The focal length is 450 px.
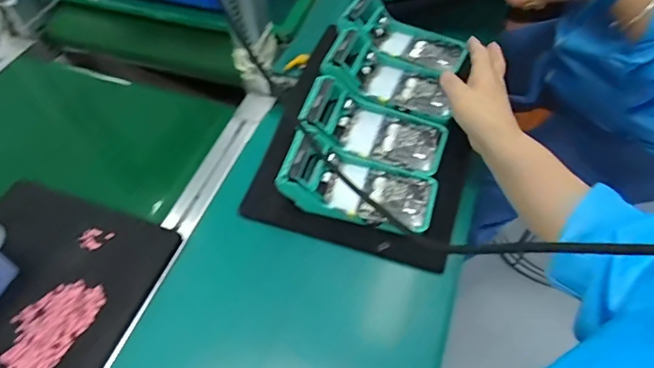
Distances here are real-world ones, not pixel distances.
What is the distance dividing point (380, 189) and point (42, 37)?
67.2 cm

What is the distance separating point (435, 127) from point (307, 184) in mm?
183

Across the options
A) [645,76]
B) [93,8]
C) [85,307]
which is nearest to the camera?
[85,307]

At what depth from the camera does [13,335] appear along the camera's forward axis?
1.532 feet

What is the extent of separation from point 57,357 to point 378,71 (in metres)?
0.49

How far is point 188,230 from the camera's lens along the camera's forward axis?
544 millimetres

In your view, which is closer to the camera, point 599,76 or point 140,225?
point 140,225

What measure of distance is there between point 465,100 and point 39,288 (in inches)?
19.97

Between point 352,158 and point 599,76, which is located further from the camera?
point 599,76

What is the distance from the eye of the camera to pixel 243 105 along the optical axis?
0.65m

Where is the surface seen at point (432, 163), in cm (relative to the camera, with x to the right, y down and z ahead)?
(12.6, -2.5, 54.2)

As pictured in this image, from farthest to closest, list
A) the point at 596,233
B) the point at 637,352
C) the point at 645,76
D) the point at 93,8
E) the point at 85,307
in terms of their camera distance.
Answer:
1. the point at 93,8
2. the point at 645,76
3. the point at 85,307
4. the point at 596,233
5. the point at 637,352

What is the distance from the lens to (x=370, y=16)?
0.66 meters

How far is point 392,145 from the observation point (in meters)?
0.57

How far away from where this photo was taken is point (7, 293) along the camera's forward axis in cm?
49.1

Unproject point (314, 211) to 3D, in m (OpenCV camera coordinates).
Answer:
(-0.014, 0.032, 0.527)

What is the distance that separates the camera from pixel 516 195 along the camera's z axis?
1.629 feet

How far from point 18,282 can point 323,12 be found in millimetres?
594

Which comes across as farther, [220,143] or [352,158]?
[220,143]

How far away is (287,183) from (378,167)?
0.12 metres

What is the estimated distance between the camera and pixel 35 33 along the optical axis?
0.76 m

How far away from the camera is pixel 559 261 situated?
0.44m

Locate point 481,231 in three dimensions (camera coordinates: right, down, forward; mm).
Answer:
(303, 92, 896)
